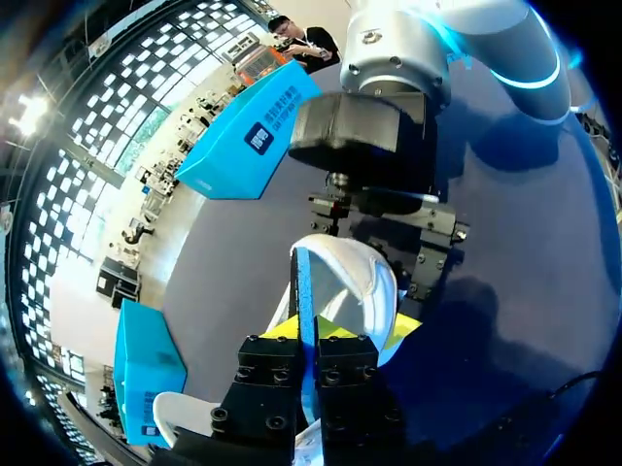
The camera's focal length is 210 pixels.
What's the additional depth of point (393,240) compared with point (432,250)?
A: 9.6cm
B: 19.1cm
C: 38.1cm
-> A
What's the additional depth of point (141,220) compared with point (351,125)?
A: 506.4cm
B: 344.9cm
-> A
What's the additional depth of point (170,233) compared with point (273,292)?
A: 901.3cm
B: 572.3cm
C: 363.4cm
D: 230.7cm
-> C
